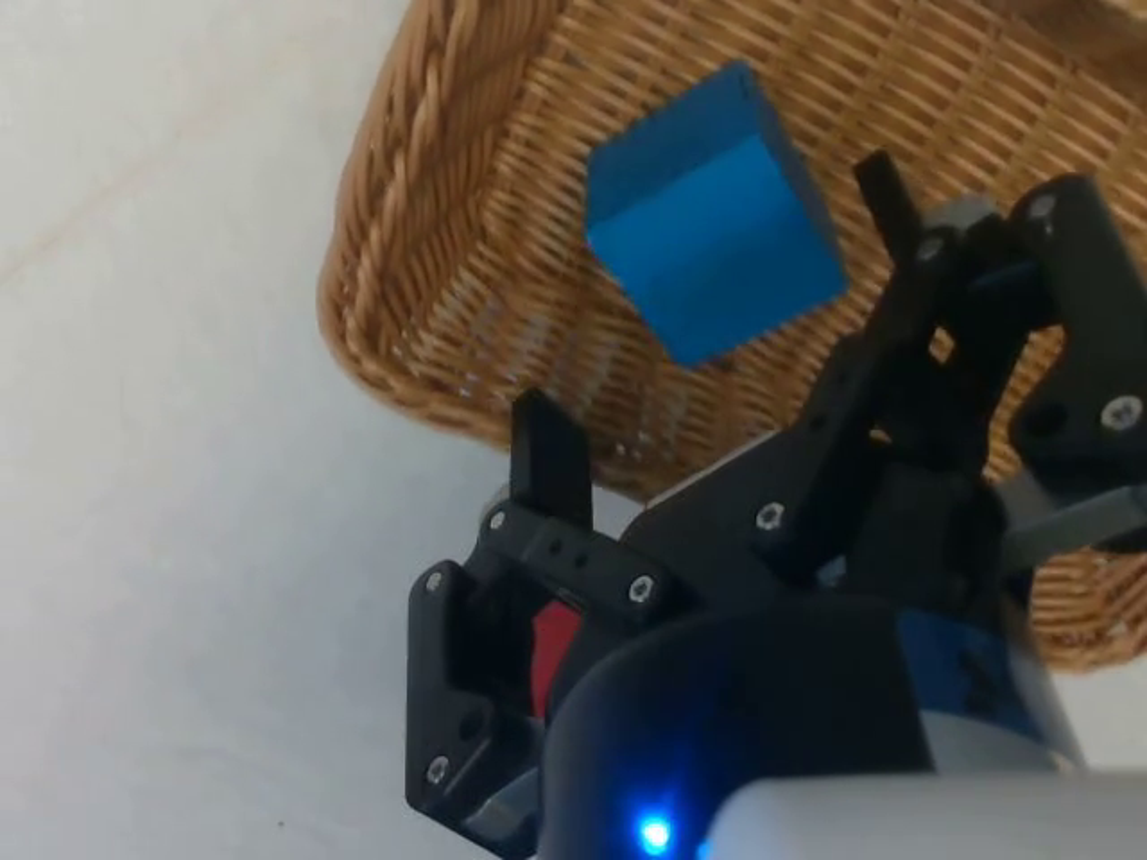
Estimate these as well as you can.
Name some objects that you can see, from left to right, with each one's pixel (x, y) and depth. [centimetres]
- brown wicker basket: [459, 276]; 32.8 cm
- blue cube: [703, 212]; 26.3 cm

